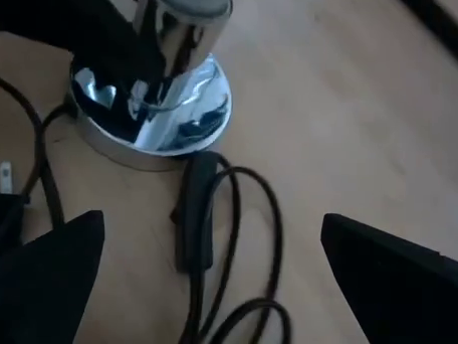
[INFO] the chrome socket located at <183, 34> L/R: Left
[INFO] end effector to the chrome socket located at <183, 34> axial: 2 inches
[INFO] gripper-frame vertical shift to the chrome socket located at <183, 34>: 2 inches up
